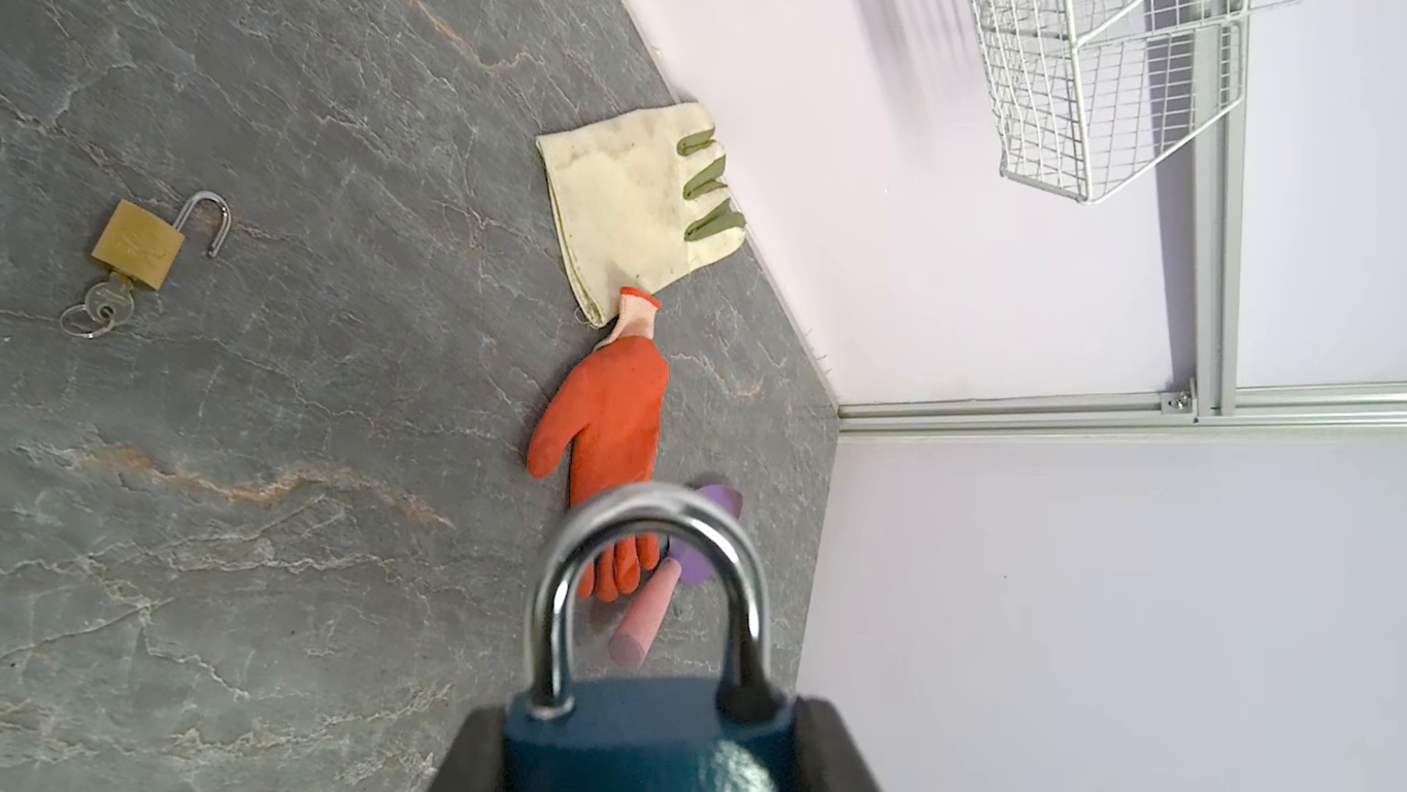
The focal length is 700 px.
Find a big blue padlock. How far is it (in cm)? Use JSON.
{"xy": [652, 765], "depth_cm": 8.0}
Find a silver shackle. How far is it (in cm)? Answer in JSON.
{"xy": [672, 512], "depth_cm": 8.9}
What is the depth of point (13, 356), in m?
0.243
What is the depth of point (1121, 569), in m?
0.710
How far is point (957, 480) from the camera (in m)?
0.846
